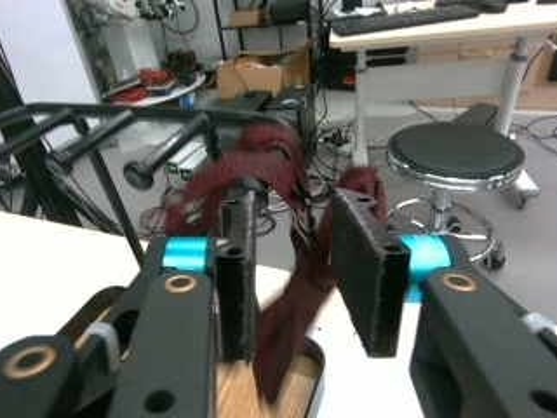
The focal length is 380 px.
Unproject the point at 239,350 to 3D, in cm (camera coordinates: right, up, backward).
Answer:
(-0.8, -3.0, -7.9)

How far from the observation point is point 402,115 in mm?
2198

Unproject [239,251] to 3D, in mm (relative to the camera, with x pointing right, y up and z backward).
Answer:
(-8, -8, -75)

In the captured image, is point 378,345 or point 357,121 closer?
point 378,345

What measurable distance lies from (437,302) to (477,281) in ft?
0.037

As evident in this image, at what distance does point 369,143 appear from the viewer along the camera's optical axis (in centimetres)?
194.7

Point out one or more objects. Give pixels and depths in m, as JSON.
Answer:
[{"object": "rack", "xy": [98, 138], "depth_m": 0.167}, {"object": "dark red woven cloth strap", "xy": [296, 288], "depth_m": 0.171}]

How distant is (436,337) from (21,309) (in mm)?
396

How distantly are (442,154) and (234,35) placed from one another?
247.2 centimetres

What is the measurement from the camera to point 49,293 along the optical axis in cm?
35.9

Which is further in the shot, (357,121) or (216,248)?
(357,121)

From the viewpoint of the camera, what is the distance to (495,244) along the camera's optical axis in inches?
45.63

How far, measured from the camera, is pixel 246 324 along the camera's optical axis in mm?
77

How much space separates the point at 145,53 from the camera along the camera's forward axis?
2685 millimetres

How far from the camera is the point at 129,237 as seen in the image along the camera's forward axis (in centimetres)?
26.1

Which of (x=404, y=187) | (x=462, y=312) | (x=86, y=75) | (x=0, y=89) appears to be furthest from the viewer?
(x=86, y=75)

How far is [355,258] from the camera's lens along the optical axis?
0.303 ft

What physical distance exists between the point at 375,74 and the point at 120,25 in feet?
6.012
